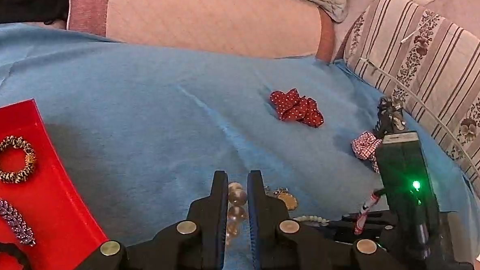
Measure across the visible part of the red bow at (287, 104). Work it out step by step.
Physical span ≈ 8.9 cm
Endpoints: (269, 100), (318, 111)
Apparent span = √((318 - 269)² + (111 - 100)²) = 50 px
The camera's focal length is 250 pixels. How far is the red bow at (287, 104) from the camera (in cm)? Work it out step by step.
Depth = focal length × physical span / apparent span = 250 × 8.9 / 50 = 44.5 cm
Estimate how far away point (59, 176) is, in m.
0.189
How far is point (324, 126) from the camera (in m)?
0.445
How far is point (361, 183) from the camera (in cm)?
33.6
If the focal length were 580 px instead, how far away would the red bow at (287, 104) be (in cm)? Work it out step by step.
Depth = focal length × physical span / apparent span = 580 × 8.9 / 50 = 103.2 cm
